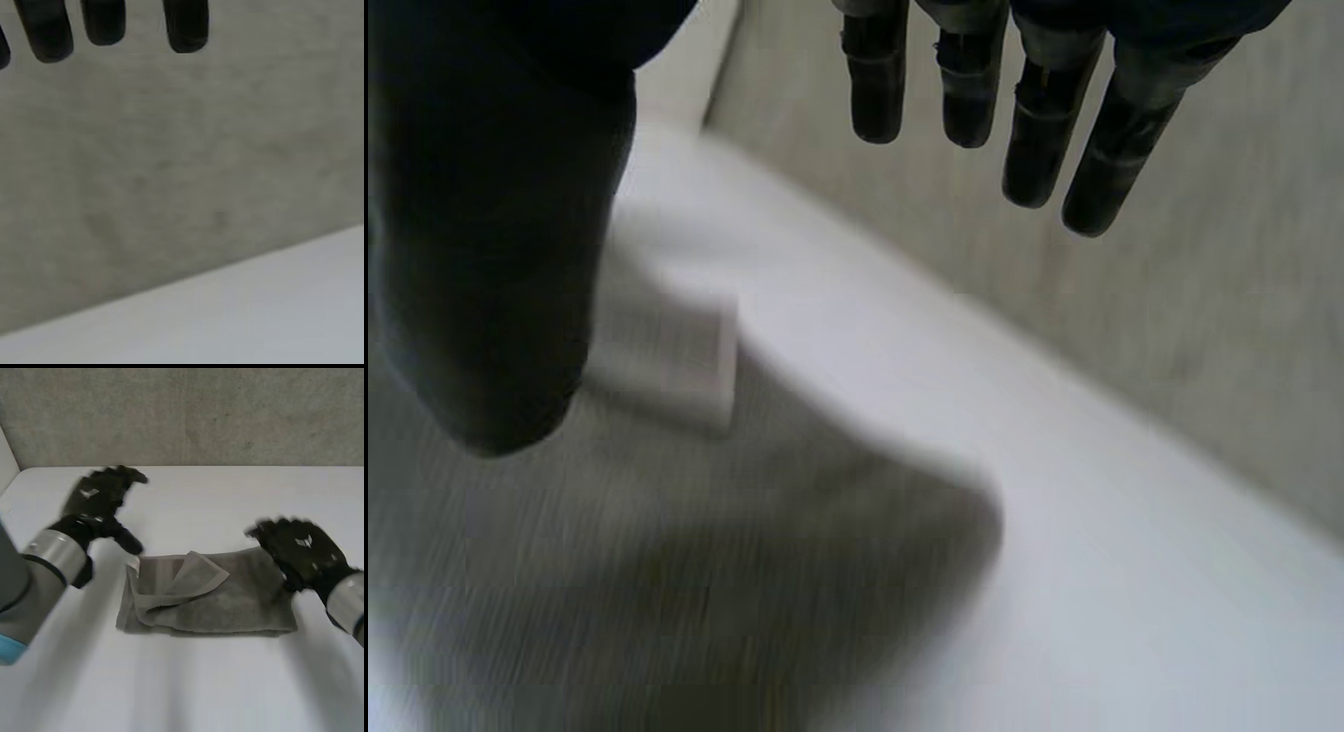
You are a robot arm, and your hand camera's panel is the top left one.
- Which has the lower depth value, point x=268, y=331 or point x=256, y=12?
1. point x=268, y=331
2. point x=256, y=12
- 1.
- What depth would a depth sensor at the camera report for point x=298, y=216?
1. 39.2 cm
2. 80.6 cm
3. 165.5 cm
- 2.
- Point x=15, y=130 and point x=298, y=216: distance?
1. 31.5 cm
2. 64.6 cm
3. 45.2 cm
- 3.
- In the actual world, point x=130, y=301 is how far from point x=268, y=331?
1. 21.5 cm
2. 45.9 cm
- 1.
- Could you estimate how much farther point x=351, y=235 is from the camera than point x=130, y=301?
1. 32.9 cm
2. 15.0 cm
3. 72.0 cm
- 2.
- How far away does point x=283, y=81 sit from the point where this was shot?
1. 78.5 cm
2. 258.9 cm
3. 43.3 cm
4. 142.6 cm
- 1.
